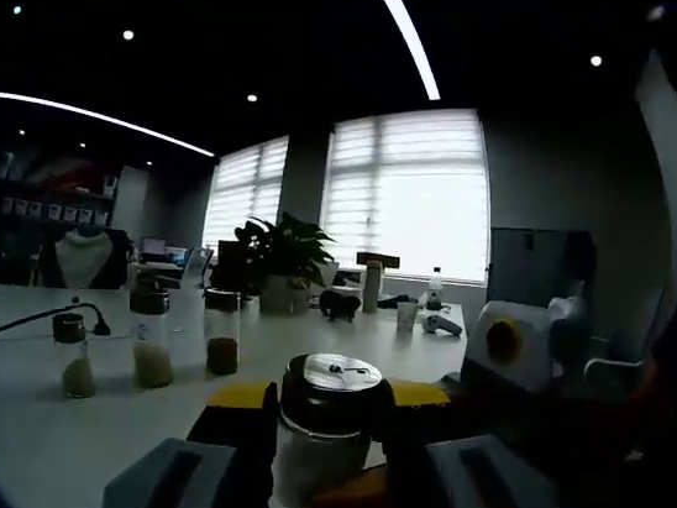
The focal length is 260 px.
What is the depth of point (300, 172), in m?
2.942
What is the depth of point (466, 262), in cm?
202.8
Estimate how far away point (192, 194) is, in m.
4.197
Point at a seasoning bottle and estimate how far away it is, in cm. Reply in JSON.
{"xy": [221, 318], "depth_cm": 33.5}
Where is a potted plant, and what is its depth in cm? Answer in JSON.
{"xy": [285, 251], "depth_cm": 93.8}
